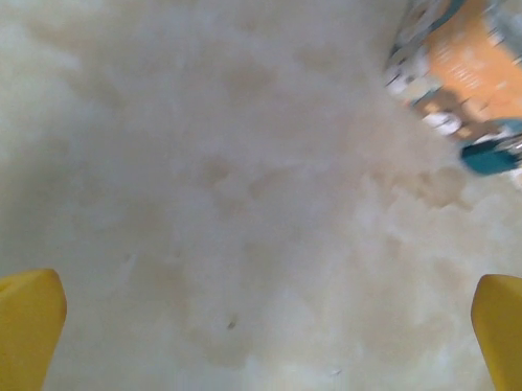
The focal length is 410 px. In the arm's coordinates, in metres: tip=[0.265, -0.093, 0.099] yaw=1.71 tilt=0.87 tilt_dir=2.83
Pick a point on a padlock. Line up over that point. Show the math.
Padlock: pixel (505, 155)
Going straight down, the gripper lands at: (167, 283)
Gap right in the image: about 0.192 m
Gap up in the image: about 0.072 m
Image right, in the arm's axes = (cos(yaw), sin(yaw)) = (cos(1.71), sin(1.71)) = (-0.139, 0.990)
Image up, in the arm's axes = (-sin(yaw), cos(yaw)) = (-0.990, -0.139)
Move = gap right * image right + gap up * image up = 0.192 * (-0.139, 0.990) + 0.072 * (-0.990, -0.139) = (-0.098, 0.180) m
Target = tip + move = (0.265, -0.093) + (-0.098, 0.180) = (0.167, 0.087) m
Distance to move = sqrt((-0.098)^2 + 0.180^2) = 0.205 m
Lined up already (within 0.02 m)? 0.205 >= 0.02, so no
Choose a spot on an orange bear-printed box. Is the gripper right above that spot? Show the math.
Orange bear-printed box: pixel (498, 55)
Going straight down, the gripper lands at: (167, 283)
Gap right in the image: about 0.133 m
Gap up in the image: about 0.104 m
Image right, in the arm's axes = (cos(yaw), sin(yaw)) = (cos(1.71), sin(1.71)) = (-0.139, 0.990)
Image up, in the arm's axes = (-sin(yaw), cos(yaw)) = (-0.990, -0.139)
Move = gap right * image right + gap up * image up = 0.133 * (-0.139, 0.990) + 0.104 * (-0.990, -0.139) = (-0.121, 0.117) m
Target = tip + move = (0.265, -0.093) + (-0.121, 0.117) = (0.144, 0.024) m
Distance to move = sqrt((-0.121)^2 + 0.117^2) = 0.168 m
Lined up (within 0.02 m)? 0.168 >= 0.02, so no
